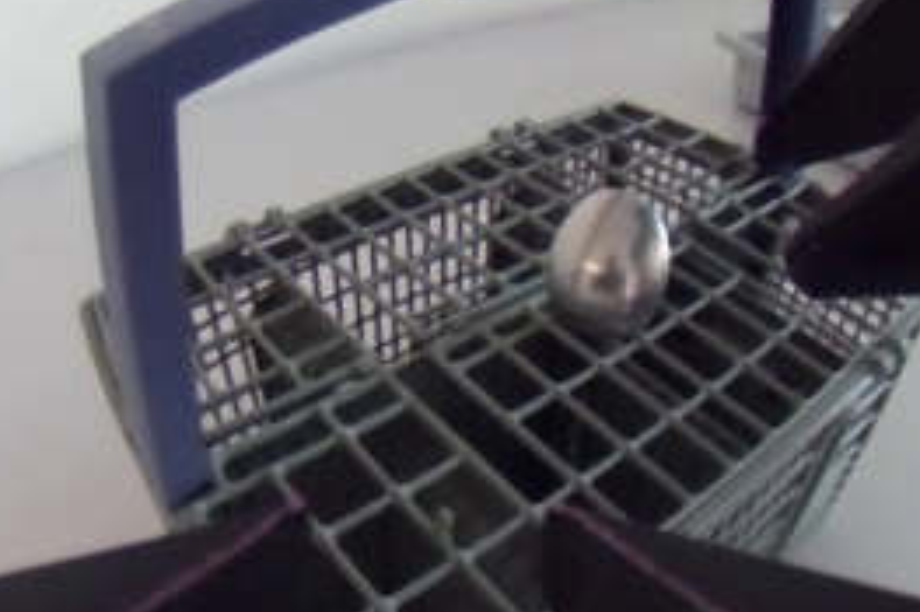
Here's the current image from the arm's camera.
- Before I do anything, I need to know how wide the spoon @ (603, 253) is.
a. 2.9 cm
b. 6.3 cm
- a.
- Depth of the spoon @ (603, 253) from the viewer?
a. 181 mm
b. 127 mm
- a.
